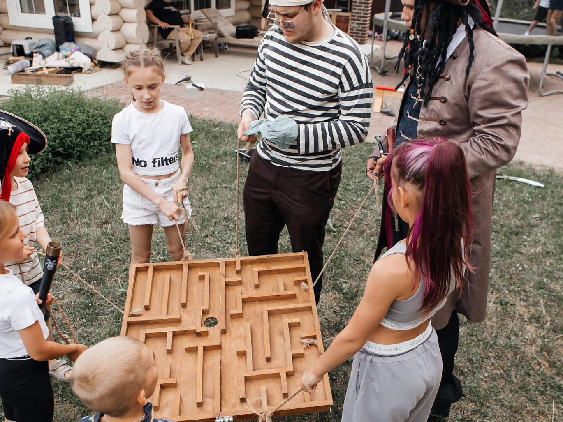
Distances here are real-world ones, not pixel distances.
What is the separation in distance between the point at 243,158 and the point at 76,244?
2161mm

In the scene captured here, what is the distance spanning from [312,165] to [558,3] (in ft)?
33.7

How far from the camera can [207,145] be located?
19.1ft

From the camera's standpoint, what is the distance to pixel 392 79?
32.5 feet

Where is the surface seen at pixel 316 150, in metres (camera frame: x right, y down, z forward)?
(0.17, -0.30, 2.34)

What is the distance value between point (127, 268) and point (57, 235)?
82 centimetres

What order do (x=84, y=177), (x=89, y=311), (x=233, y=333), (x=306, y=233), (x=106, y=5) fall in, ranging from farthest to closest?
(x=106, y=5)
(x=84, y=177)
(x=89, y=311)
(x=306, y=233)
(x=233, y=333)

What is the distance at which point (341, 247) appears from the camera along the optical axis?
4.12m

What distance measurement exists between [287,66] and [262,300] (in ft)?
3.79

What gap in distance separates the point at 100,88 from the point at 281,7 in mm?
6689

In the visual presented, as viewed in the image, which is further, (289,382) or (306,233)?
(306,233)

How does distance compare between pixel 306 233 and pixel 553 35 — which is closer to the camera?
pixel 306 233

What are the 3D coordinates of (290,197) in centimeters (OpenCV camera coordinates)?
(5, -7, 250)

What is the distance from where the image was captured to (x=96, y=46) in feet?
29.6

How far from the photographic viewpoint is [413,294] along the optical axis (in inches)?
59.5

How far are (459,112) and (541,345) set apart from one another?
75.6 inches

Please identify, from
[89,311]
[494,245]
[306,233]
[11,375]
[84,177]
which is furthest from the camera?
[84,177]

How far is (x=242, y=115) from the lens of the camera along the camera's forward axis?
8.47ft

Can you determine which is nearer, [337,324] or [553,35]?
[337,324]

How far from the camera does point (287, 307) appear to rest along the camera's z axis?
2225mm

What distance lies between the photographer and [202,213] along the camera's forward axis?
4434 millimetres

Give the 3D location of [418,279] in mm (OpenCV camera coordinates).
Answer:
(420, 210, 1489)

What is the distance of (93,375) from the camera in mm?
1337
